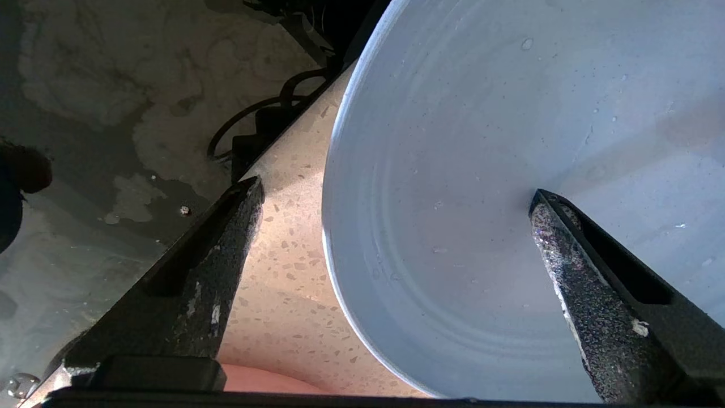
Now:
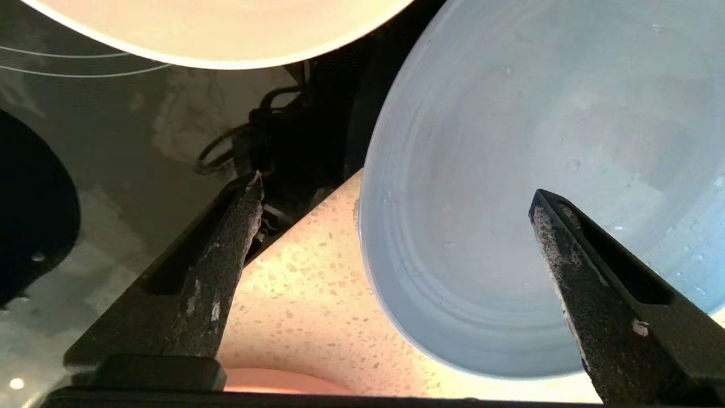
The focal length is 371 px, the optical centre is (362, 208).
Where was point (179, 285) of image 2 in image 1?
on the gripper
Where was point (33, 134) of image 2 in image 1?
out of view
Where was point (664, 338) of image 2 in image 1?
on the gripper
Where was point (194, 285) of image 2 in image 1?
on the gripper
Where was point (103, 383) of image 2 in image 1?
on the gripper
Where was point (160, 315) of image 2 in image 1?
on the gripper
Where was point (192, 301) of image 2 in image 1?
on the gripper
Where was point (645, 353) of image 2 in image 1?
on the gripper
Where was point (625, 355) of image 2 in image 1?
on the gripper
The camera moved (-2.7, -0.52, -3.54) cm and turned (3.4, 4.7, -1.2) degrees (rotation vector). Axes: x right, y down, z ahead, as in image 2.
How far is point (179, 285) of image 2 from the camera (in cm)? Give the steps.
Same point in image 1: it moves with the camera, so can't triangulate
Depth by eye ~ 7.6 cm
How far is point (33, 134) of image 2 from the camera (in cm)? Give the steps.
Same point in image 1: out of view, so can't triangulate
Depth by eye ~ 12.9 cm
